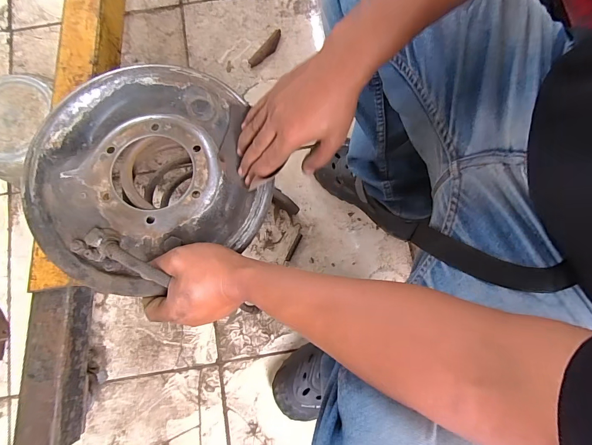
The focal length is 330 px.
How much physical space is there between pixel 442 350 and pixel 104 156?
0.390 metres

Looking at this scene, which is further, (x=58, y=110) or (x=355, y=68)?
(x=58, y=110)

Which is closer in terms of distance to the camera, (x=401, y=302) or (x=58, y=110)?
(x=401, y=302)

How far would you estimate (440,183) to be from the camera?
0.396 meters

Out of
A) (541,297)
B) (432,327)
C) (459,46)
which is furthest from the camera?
(459,46)

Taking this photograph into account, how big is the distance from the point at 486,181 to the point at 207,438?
0.622 m

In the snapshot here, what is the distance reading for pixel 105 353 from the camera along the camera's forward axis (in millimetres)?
632

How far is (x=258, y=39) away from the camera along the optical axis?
76.0 centimetres

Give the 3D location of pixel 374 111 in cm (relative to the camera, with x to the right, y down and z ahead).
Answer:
(11.2, -15.7, 47.2)

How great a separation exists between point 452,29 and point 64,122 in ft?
1.431

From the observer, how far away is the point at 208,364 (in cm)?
63.2

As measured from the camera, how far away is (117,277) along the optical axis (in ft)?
1.125

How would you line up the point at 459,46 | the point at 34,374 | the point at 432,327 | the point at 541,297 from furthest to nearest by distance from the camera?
1. the point at 34,374
2. the point at 459,46
3. the point at 541,297
4. the point at 432,327

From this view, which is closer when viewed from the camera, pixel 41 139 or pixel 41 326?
pixel 41 139

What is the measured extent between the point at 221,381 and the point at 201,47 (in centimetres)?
71.5

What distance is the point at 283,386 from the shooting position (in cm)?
57.2

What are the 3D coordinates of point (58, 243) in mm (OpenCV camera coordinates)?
(-251, 22, 351)

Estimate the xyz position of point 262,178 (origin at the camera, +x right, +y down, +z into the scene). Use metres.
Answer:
(-0.036, -0.047, 0.356)

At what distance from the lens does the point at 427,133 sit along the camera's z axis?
38.1cm

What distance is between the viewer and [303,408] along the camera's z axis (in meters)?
0.569

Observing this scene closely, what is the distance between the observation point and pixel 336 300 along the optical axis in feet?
0.851

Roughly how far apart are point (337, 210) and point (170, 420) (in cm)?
50.5

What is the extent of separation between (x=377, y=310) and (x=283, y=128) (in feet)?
0.627
